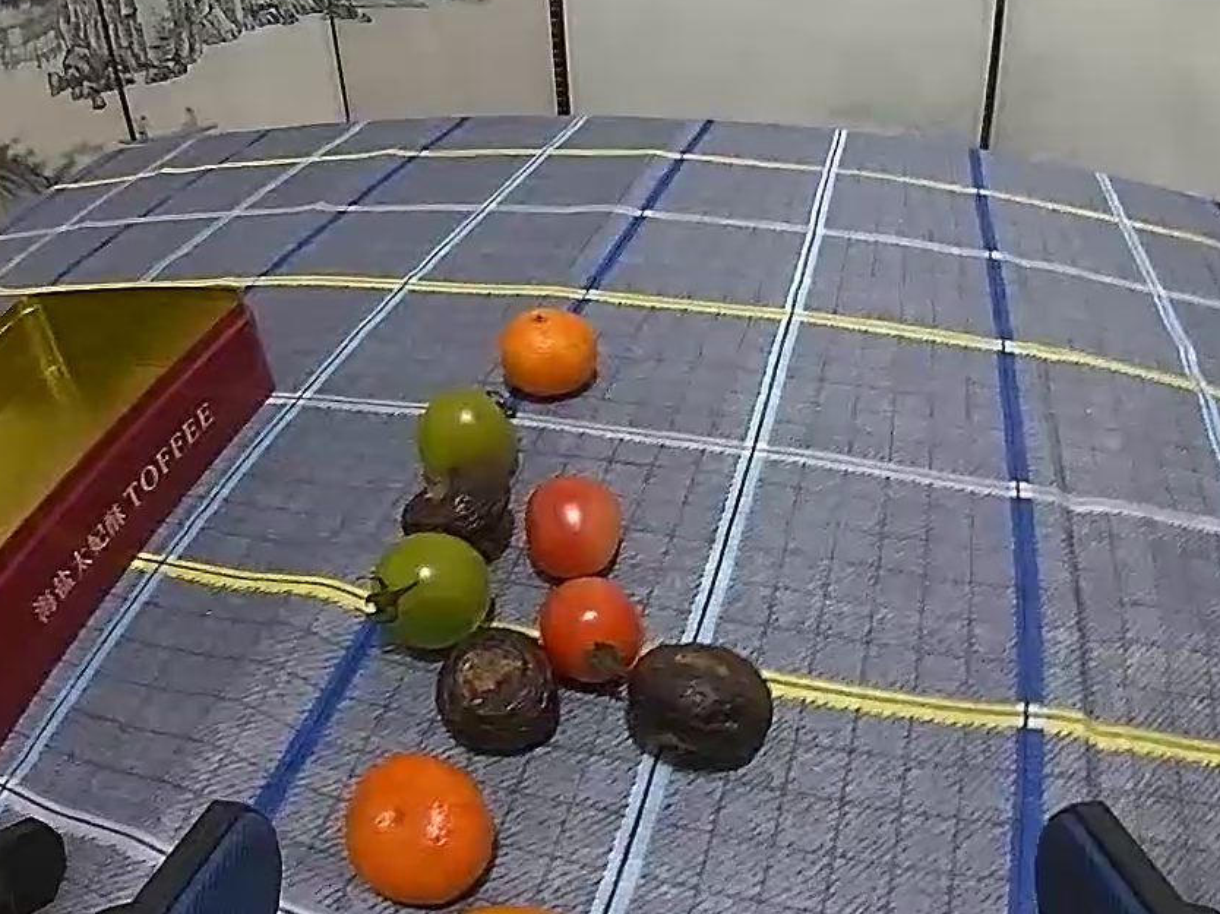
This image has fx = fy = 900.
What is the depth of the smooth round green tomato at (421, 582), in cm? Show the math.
Physical span ≈ 3.5 cm
Opposite edges: (385, 552), (475, 627)
Span in the image = sqrt((475 - 385)^2 + (627 - 552)^2) = 117 px
Depth = focal length * physical span / span in the image = 900 * 3.5 / 117 = 26.9 cm
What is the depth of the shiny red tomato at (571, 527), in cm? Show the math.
Physical span ≈ 3.0 cm
Opposite edges: (525, 527), (620, 527)
Span in the image = 620 - 525 = 95 px
Depth = focal length * physical span / span in the image = 900 * 3.0 / 95 = 28.4 cm
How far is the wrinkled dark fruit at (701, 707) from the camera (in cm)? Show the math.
Physical span ≈ 3.8 cm
Opposite edges: (628, 707), (771, 707)
Span in the image = 771 - 628 = 143 px
Depth = focal length * physical span / span in the image = 900 * 3.8 / 143 = 23.9 cm
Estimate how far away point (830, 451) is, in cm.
34.3
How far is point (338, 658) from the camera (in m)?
0.273
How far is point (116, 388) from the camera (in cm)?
40.1
